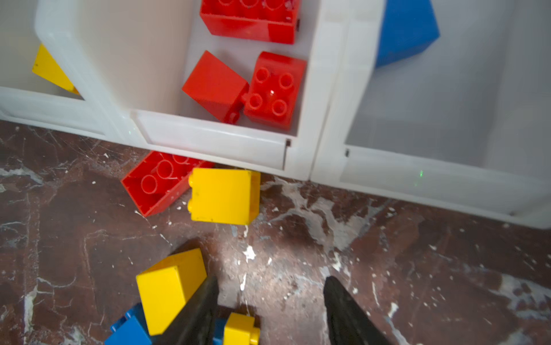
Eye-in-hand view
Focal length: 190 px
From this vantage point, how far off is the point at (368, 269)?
13.9 cm
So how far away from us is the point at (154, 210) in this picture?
14.0 cm
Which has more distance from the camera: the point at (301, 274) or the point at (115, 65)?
The point at (301, 274)
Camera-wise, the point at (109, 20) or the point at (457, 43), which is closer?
The point at (109, 20)
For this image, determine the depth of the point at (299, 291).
14.6 cm
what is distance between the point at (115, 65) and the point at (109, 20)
1.8 cm
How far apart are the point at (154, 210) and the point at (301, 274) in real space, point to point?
11.7 cm
